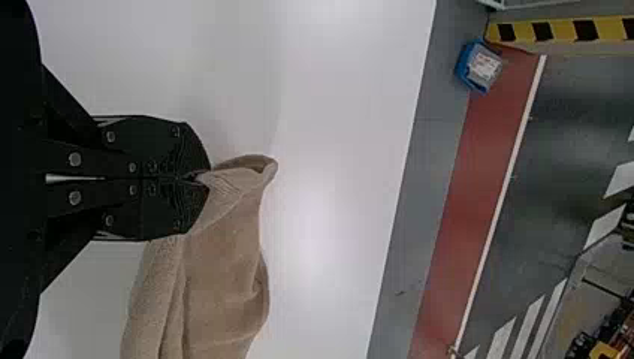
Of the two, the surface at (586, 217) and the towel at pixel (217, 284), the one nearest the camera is the towel at pixel (217, 284).
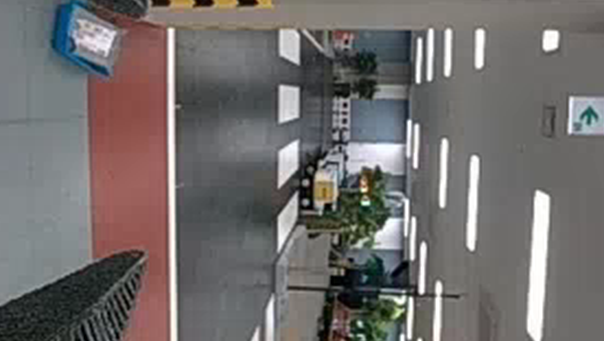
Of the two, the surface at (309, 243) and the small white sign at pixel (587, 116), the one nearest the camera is the small white sign at pixel (587, 116).
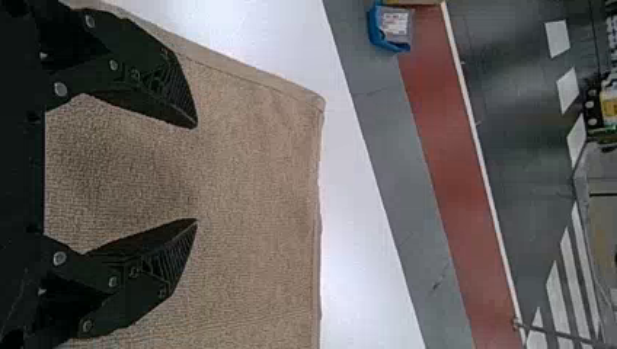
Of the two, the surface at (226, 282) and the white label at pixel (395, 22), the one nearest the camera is the surface at (226, 282).
